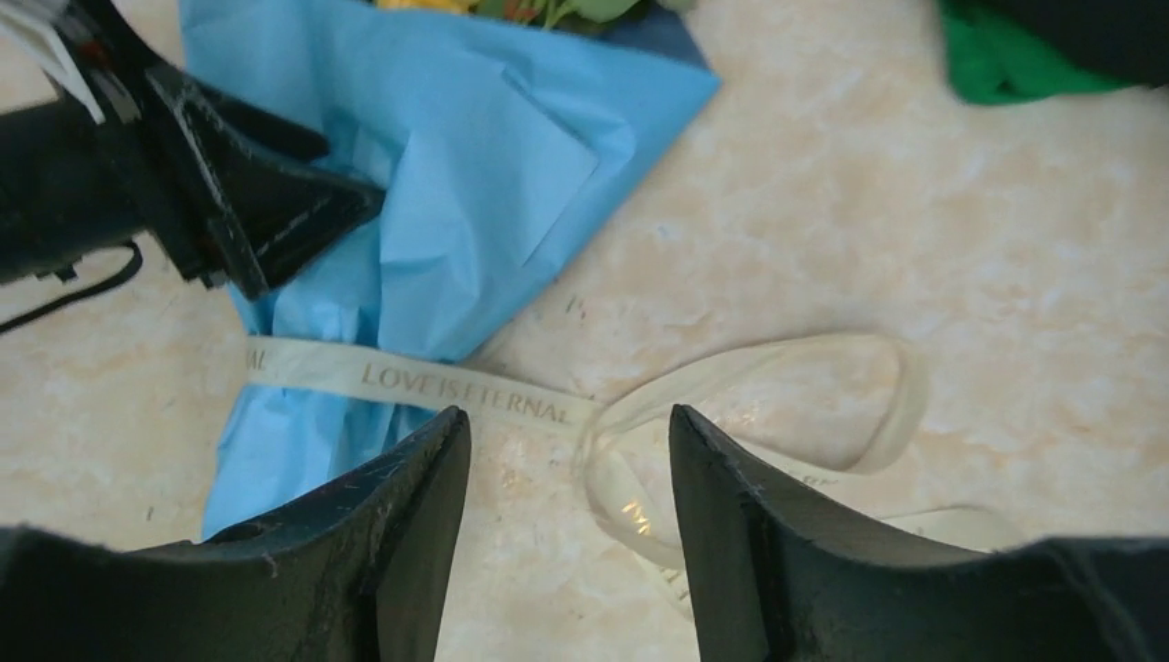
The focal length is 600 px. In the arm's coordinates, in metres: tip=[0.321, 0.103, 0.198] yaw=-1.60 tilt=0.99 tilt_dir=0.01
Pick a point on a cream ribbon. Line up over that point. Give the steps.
Cream ribbon: pixel (363, 373)
Where the gripper would land: (595, 410)
Gap right in the image ≈ -0.109 m
Gap up in the image ≈ 0.018 m
Image right, in the arm's axes = (cos(yaw), sin(yaw)) = (cos(-1.60), sin(-1.60)) = (-0.029, -1.000)
Image up, in the arm's axes = (-sin(yaw), cos(yaw)) = (1.000, -0.029)
Move = gap right · image right + gap up · image up = -0.109 · (-0.029, -1.000) + 0.018 · (1.000, -0.029) = (0.021, 0.108) m
New position = tip + move = (0.321, 0.103) + (0.021, 0.108) = (0.342, 0.211) m
Distance to move = √(0.021² + 0.108²) = 0.110 m
Lined up before the move (within 0.02 m)? 0.110 ≥ 0.02, so no
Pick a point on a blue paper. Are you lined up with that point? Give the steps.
Blue paper: pixel (509, 123)
Where the gripper would land: (595, 410)
Gap right in the image ≈ -0.039 m
Gap up in the image ≈ 0.138 m
Image right, in the arm's axes = (cos(yaw), sin(yaw)) = (cos(-1.60), sin(-1.60)) = (-0.029, -1.000)
Image up, in the arm's axes = (-sin(yaw), cos(yaw)) = (1.000, -0.029)
Move = gap right · image right + gap up · image up = -0.039 · (-0.029, -1.000) + 0.138 · (1.000, -0.029) = (0.139, 0.035) m
New position = tip + move = (0.321, 0.103) + (0.139, 0.035) = (0.460, 0.138) m
Distance to move = √(0.139² + 0.035²) = 0.143 m
Lined up (within 0.02 m)? 0.143 ≥ 0.02, so no
